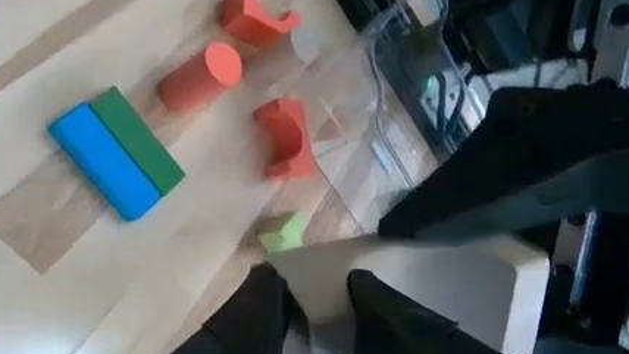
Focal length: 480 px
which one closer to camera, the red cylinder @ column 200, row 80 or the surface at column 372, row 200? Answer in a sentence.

For the red cylinder @ column 200, row 80 versus the surface at column 372, row 200, closer to the camera is the red cylinder @ column 200, row 80.

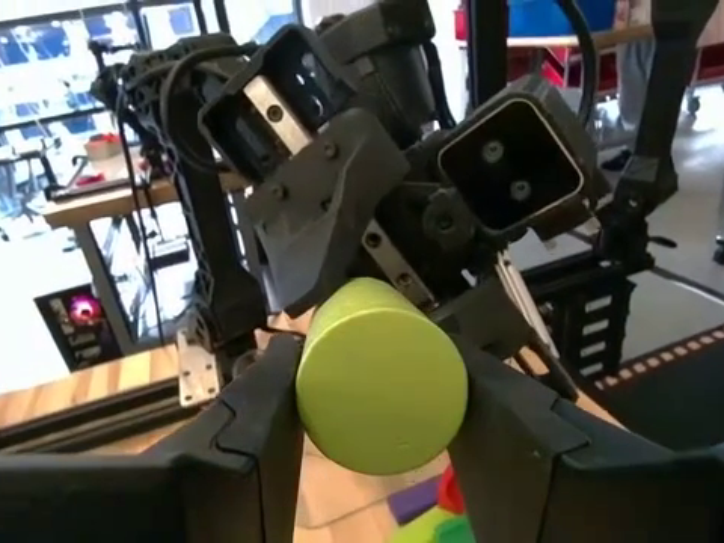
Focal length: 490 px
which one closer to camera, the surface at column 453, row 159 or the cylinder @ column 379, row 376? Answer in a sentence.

For the surface at column 453, row 159 versus the cylinder @ column 379, row 376, closer to the camera is the cylinder @ column 379, row 376.

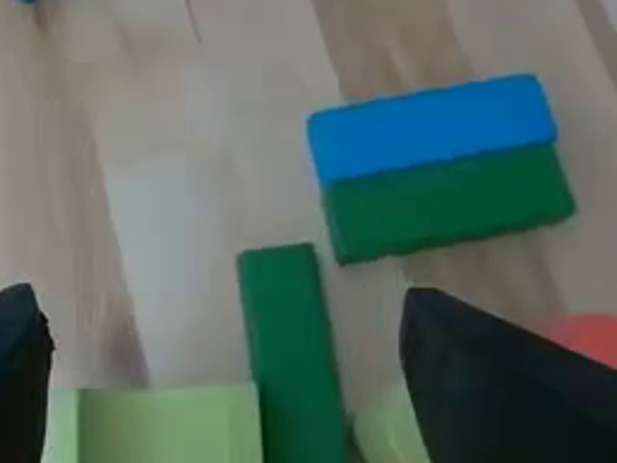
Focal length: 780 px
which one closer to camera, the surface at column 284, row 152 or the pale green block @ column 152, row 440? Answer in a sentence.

For the surface at column 284, row 152 versus the pale green block @ column 152, row 440, closer to the camera is the pale green block @ column 152, row 440.

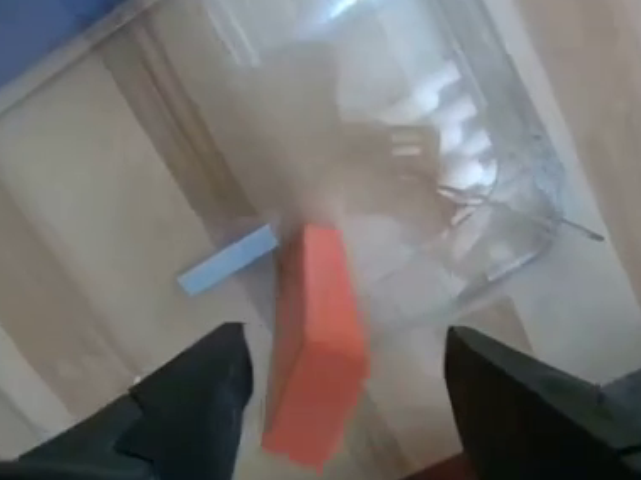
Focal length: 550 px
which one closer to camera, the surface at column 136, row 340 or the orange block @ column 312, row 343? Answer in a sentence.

For the surface at column 136, row 340 versus the orange block @ column 312, row 343, closer to the camera is the orange block @ column 312, row 343.

